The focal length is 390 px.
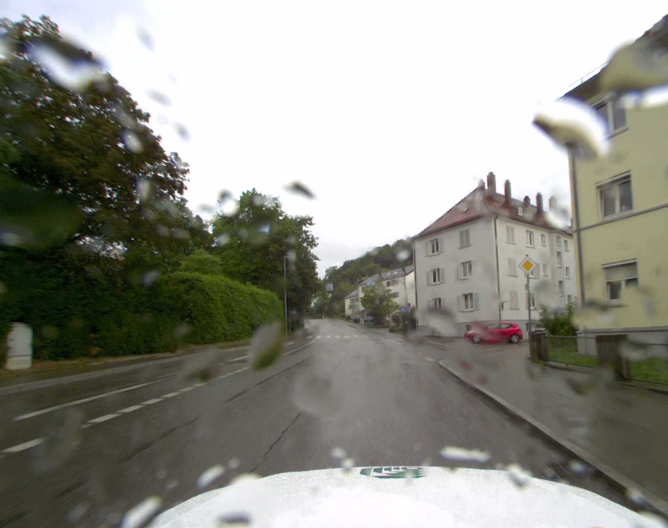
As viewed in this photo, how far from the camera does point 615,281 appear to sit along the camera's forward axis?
12.0m

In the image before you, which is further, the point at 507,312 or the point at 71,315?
the point at 507,312

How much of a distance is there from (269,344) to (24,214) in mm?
17567

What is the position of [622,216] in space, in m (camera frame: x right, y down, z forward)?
(9.26, -1.54, 11.79)

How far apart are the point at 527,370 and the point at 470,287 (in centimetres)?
2411

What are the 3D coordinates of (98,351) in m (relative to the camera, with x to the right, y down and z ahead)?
(-8.44, 3.24, 15.30)

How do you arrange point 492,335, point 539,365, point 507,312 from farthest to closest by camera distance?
point 507,312 > point 492,335 > point 539,365

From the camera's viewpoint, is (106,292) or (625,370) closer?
(625,370)

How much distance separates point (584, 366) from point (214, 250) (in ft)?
141

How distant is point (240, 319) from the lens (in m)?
27.7

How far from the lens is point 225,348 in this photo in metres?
22.1

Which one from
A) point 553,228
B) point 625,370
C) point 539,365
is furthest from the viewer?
point 553,228

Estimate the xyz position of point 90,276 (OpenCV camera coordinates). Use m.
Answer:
(-8.82, 0.56, 15.92)

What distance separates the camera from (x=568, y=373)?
8032 millimetres

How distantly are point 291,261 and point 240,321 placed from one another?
17.2 meters

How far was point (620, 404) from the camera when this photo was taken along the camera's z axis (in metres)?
5.17

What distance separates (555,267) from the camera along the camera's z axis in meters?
33.9

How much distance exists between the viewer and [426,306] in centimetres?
3652

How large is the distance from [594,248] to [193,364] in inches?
592

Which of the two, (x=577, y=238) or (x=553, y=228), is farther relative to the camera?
(x=553, y=228)

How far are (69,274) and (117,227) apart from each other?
209cm

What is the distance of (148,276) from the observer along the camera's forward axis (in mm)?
18762

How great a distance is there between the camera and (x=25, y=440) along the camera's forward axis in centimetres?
568
